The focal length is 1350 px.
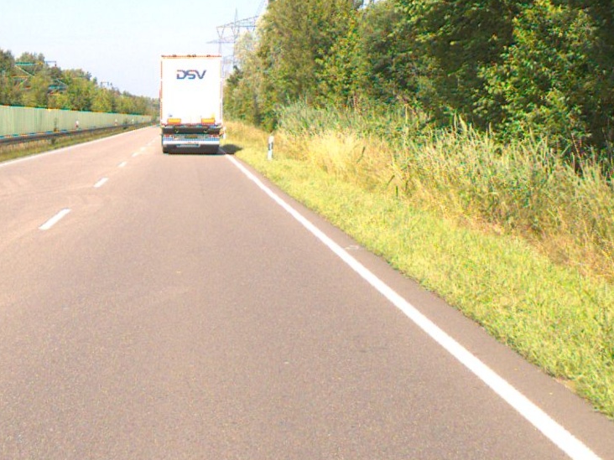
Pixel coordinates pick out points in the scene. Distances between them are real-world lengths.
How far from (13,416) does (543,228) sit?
11.1m

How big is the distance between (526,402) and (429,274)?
553cm

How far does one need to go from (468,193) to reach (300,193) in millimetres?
6564

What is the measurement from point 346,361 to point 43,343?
2103 millimetres

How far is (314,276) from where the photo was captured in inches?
529

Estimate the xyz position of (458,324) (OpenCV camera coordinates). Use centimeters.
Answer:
(115, 68, 1049)

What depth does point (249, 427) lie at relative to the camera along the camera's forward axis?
6832mm

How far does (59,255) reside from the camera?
49.8 feet

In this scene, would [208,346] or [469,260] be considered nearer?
[208,346]

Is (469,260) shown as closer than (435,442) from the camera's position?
No

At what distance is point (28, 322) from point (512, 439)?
4.68 metres

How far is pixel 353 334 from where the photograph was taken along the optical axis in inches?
388

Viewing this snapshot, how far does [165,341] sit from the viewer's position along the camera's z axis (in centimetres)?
945

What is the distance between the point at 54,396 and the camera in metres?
7.49

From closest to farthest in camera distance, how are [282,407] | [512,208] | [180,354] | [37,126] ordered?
[282,407], [180,354], [512,208], [37,126]

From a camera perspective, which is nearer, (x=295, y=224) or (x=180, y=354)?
(x=180, y=354)

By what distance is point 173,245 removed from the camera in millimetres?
16448

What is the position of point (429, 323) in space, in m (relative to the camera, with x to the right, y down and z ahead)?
(0.92, 0.67, 10.41)

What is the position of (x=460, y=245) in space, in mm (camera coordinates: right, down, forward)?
(1720, 155, 15543)

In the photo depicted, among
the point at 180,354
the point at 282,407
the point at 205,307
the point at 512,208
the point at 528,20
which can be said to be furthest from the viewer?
the point at 528,20

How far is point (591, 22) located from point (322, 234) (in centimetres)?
755

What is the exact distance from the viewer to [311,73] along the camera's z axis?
71.8 m

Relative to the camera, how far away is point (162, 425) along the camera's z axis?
22.8 feet
